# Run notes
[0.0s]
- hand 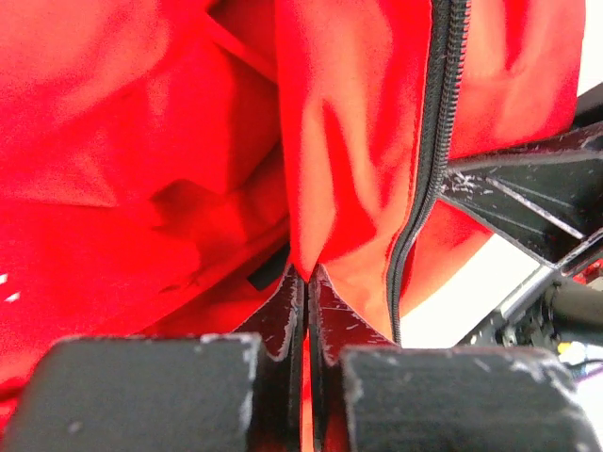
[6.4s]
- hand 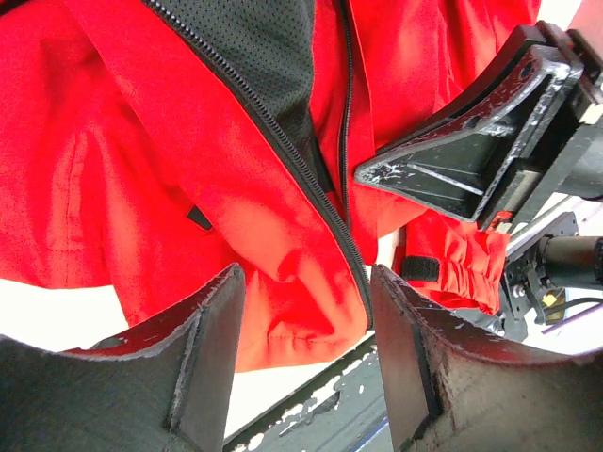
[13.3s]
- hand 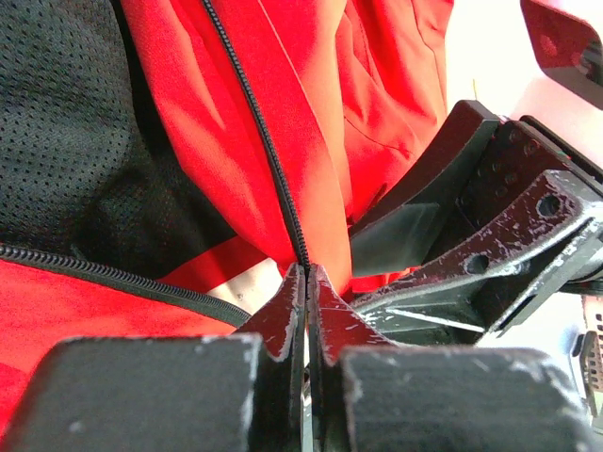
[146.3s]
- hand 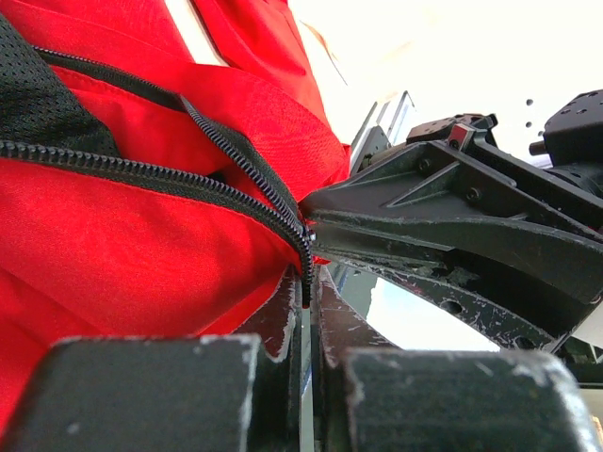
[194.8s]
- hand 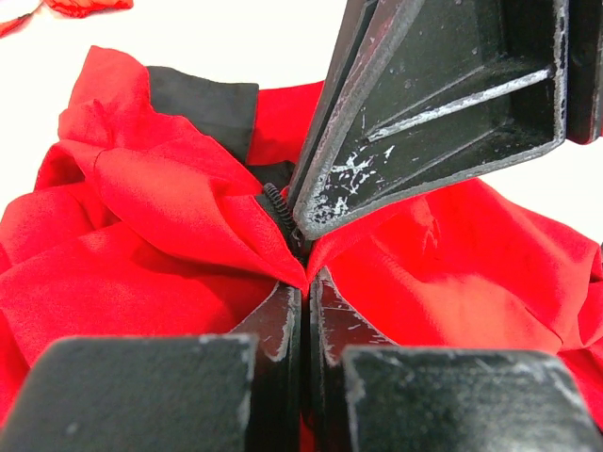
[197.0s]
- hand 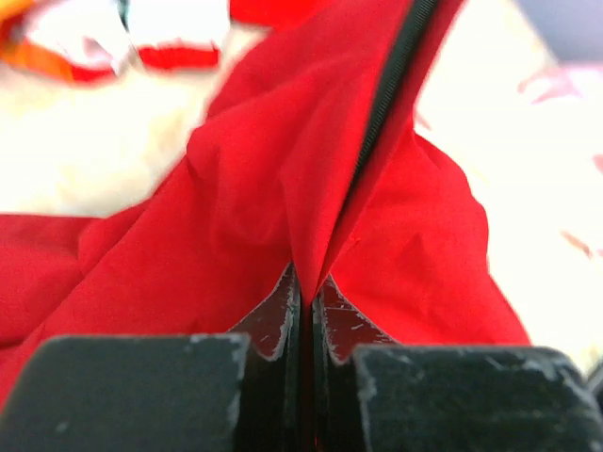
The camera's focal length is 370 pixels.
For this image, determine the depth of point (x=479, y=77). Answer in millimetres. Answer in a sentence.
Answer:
I'd say 472 mm.
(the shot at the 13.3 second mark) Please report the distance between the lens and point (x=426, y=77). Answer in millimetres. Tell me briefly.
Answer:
304 mm or so.
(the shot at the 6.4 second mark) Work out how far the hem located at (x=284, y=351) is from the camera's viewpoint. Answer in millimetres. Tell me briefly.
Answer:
235 mm or so.
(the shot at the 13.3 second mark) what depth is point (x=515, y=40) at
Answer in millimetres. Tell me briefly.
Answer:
Looks like 439 mm.
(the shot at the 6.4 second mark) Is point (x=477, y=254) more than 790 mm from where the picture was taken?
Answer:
no
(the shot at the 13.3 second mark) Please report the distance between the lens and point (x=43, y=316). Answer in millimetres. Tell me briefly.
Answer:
113 mm, roughly.
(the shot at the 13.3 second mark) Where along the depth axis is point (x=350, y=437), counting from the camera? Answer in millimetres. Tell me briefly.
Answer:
Close to 31 mm.
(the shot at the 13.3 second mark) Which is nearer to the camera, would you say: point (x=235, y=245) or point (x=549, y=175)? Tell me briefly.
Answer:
Closer: point (x=549, y=175)
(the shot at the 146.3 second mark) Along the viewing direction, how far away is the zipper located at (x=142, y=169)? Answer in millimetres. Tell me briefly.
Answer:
126 mm or so.
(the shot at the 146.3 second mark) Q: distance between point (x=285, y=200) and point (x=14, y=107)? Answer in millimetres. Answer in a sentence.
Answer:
My estimate is 111 mm.
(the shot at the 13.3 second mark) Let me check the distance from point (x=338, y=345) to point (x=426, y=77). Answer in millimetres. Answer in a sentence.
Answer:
It's about 289 mm.
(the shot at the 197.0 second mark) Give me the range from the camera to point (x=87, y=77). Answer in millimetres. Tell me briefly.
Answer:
Depth: 336 mm.
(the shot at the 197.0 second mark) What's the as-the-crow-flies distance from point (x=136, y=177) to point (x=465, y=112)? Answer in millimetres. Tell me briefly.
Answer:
roughly 374 mm
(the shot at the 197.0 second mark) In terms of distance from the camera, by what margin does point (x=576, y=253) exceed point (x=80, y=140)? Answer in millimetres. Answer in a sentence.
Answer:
I'd say 111 mm.
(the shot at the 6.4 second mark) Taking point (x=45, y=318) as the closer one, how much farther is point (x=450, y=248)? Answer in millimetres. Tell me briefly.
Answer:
Roughly 126 mm farther from the camera.
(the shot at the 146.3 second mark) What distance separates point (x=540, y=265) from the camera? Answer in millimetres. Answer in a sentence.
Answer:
The camera is 140 mm from point (x=540, y=265).
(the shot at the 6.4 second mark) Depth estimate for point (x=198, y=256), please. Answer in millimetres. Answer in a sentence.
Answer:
I'd say 209 mm.
